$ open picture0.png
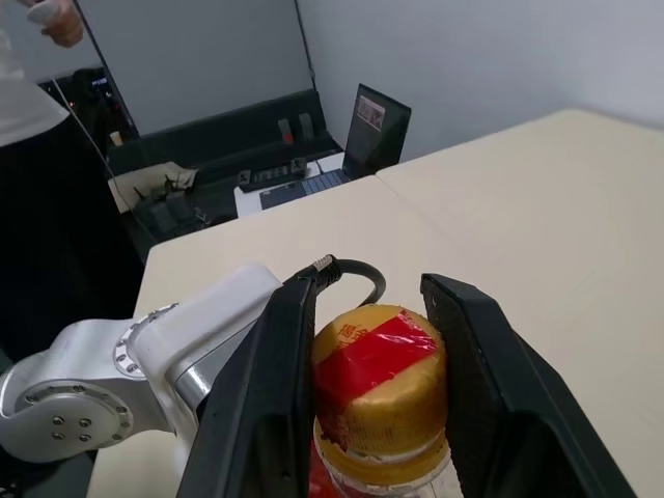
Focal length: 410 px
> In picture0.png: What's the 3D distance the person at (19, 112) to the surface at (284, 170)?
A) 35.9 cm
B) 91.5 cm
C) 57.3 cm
C
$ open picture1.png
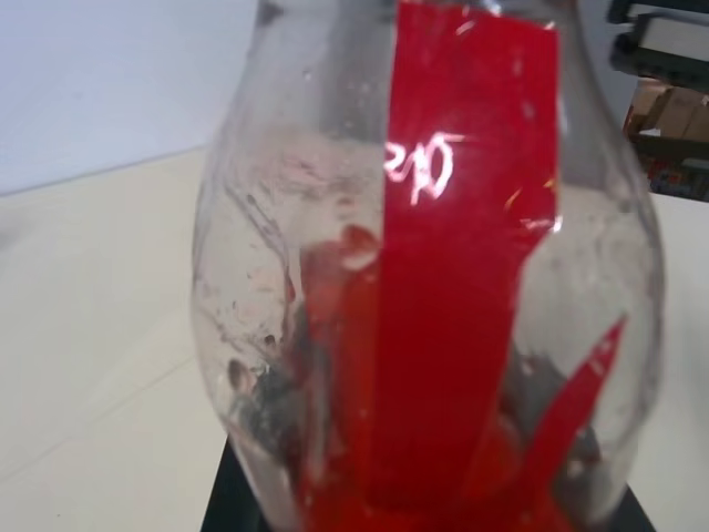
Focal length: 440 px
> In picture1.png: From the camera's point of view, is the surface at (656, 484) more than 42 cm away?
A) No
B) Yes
A
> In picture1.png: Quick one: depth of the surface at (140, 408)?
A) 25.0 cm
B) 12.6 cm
A
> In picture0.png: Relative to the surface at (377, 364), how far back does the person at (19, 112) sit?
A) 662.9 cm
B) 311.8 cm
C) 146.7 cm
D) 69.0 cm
D
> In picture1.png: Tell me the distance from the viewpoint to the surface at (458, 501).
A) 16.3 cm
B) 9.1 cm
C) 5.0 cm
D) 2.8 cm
C
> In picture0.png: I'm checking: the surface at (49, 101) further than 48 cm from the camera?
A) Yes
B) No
A
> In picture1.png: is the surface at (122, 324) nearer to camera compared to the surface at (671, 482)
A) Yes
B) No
B
